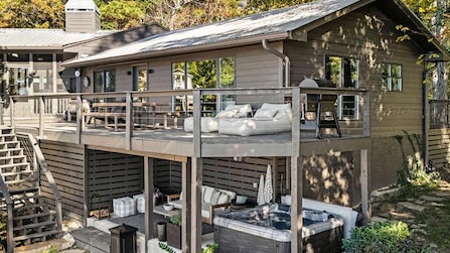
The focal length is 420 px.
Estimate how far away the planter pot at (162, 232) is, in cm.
807.0
